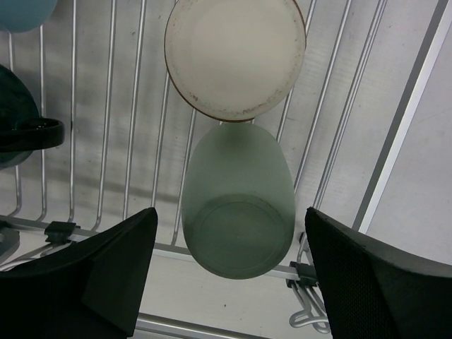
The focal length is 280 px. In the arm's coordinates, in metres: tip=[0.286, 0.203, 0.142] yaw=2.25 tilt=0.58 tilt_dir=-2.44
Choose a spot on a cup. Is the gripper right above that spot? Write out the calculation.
Cup: pixel (239, 195)
Spot straight below the gripper: (229, 207)
Offset right in the picture ≈ 0.005 m
Offset up in the picture ≈ 0.014 m
Picture right, in the arm's axes = (cos(yaw), sin(yaw)) = (cos(2.25), sin(2.25)) = (-0.628, 0.778)
Picture up, in the arm's axes = (-sin(yaw), cos(yaw)) = (-0.778, -0.628)
Move = offset right × picture right + offset up × picture up = 0.005 × (-0.628, 0.778) + 0.014 × (-0.778, -0.628) = (-0.014, -0.005) m
Goal = tip + move = (0.286, 0.203) + (-0.014, -0.005) = (0.272, 0.198) m
Distance to move = √((-0.014)² + (-0.005)²) = 0.015 m
Lined up (within 0.02 m)? 0.015 < 0.02, so yes
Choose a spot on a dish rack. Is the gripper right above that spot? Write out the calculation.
Dish rack: pixel (313, 313)
Spot straight below the gripper: (229, 207)
Offset right in the picture ≈ 0.065 m
Offset up in the picture ≈ -0.105 m
Picture right, in the arm's axes = (cos(yaw), sin(yaw)) = (cos(2.25), sin(2.25)) = (-0.628, 0.778)
Picture up, in the arm's axes = (-sin(yaw), cos(yaw)) = (-0.778, -0.628)
Move = offset right × picture right + offset up × picture up = 0.065 × (-0.628, 0.778) + (-0.105) × (-0.778, -0.628) = (0.041, 0.117) m
Goal = tip + move = (0.286, 0.203) + (0.041, 0.117) = (0.327, 0.320) m
Distance to move = √(0.041² + 0.117²) = 0.124 m
Lined up (within 0.02 m)? 0.124 ≥ 0.02, so no
